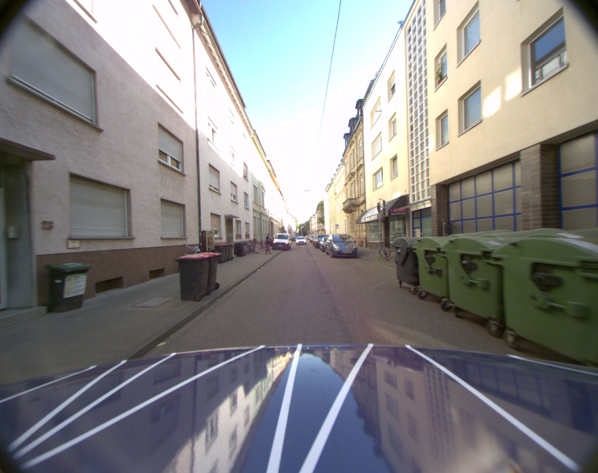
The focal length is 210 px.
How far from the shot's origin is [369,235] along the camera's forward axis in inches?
795

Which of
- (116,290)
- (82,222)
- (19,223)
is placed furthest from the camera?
(116,290)

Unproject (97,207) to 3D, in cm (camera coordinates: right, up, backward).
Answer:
(-521, 81, -539)

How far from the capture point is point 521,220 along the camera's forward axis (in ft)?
21.7

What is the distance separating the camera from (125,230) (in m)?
6.14

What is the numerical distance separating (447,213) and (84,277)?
42.0ft

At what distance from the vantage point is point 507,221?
7102 millimetres

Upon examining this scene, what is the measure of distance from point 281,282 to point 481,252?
5818 mm

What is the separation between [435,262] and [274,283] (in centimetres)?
509

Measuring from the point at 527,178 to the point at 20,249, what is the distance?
38.7 feet

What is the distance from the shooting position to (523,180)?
6103 mm

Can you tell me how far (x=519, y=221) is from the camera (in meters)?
6.72

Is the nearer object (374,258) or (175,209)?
(175,209)

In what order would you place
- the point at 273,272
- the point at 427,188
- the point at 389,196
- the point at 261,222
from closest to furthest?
the point at 273,272 < the point at 427,188 < the point at 389,196 < the point at 261,222

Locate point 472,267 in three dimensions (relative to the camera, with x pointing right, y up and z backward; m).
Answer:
(2.58, -0.43, -3.14)

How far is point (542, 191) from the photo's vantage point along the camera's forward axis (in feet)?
18.3

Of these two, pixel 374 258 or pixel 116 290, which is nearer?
pixel 116 290

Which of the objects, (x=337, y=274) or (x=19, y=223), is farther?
(x=337, y=274)

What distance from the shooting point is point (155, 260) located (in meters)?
7.21

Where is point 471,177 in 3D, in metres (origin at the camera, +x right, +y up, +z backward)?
(7.77, 2.75, -9.52)

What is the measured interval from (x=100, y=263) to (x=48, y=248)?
115 cm

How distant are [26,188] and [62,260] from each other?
1.50m

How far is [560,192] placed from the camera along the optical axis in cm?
552
